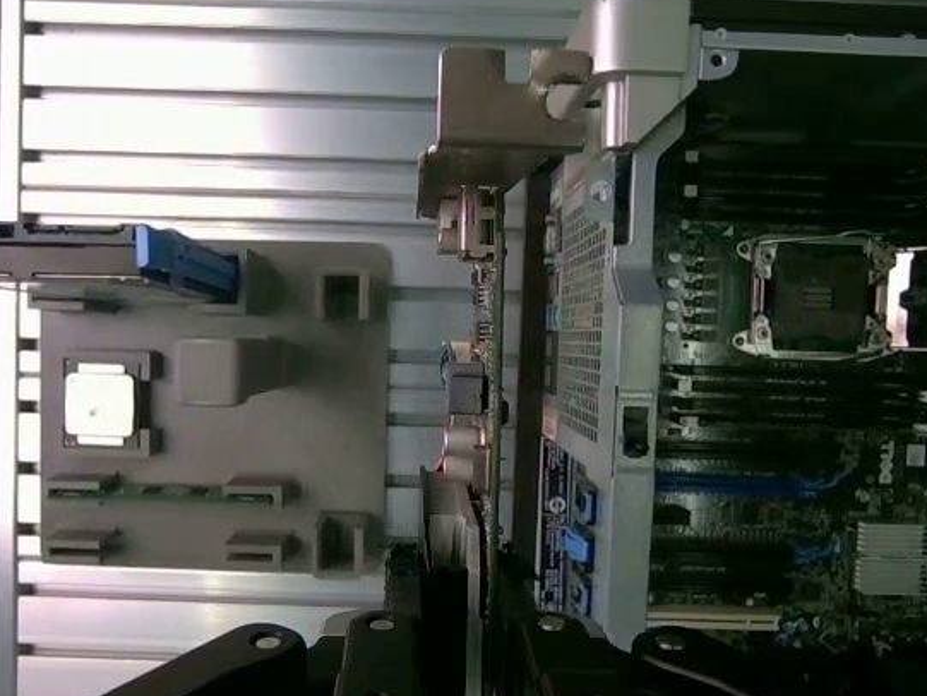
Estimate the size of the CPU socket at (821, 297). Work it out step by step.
Actual size: about 8.1 cm
Opposite edges: (751, 297), (886, 297)
Apparent size = 886 - 751 = 135 px
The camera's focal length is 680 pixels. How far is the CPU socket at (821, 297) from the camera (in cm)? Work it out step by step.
Distance = focal length * actual size / apparent size = 680 * 8.1 / 135 = 40.8 cm
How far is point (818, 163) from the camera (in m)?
0.403
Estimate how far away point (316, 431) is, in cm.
42.6
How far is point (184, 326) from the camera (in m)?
0.422
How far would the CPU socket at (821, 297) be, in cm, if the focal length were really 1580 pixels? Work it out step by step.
Distance = focal length * actual size / apparent size = 1580 * 8.1 / 135 = 94.8 cm
